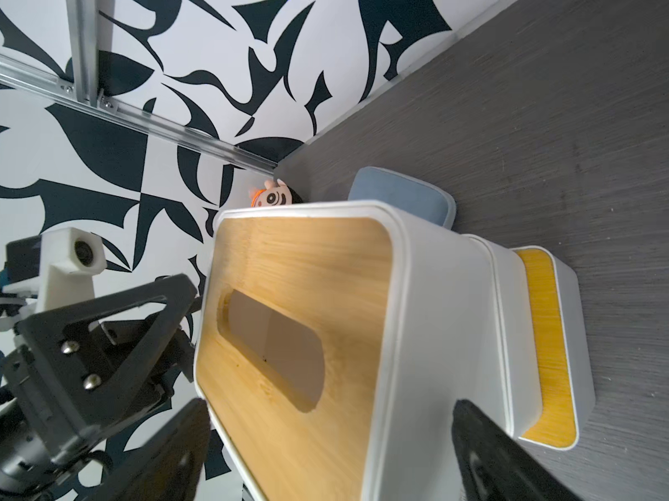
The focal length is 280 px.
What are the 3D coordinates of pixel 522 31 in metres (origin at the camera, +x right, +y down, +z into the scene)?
(0.215, -0.234, 0.325)

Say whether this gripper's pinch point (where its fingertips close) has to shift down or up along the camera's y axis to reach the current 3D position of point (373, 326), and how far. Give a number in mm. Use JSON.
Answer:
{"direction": "up", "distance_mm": 30}

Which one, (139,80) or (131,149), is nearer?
(139,80)

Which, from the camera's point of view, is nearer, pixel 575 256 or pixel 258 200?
pixel 575 256

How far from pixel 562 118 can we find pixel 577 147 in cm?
3.5

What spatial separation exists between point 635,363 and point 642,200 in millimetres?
124

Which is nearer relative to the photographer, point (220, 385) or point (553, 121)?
point (220, 385)

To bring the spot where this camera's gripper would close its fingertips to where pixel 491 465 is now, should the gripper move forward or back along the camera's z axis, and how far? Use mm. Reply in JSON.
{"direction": "back", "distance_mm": 23}

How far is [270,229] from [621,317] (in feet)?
0.963

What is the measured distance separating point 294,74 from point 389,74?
0.535 feet

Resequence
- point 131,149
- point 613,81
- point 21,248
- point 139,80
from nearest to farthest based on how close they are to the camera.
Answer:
point 21,248 < point 613,81 < point 139,80 < point 131,149

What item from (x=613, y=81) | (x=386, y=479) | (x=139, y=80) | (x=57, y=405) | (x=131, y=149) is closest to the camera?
(x=386, y=479)

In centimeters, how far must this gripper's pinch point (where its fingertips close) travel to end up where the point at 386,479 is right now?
2.5

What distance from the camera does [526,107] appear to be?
311 mm

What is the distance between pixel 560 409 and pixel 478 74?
354 mm

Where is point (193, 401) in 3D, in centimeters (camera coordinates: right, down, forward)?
(-4.5, 4.5, 9.0)

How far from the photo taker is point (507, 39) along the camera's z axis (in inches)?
13.27

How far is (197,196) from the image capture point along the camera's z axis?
670mm

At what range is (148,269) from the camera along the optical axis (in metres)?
0.592

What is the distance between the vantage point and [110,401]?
144 millimetres

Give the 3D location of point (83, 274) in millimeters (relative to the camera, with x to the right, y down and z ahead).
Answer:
(-191, 17, 213)

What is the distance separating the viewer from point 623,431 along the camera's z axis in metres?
0.225

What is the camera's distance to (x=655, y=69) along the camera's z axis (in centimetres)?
23.8

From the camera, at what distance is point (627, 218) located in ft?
0.785

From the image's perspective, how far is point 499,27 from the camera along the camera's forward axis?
1.134 ft

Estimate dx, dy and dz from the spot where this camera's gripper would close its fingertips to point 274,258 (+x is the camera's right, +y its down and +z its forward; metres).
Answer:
(-0.030, -0.048, 0.044)

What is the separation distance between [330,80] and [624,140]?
0.406 metres
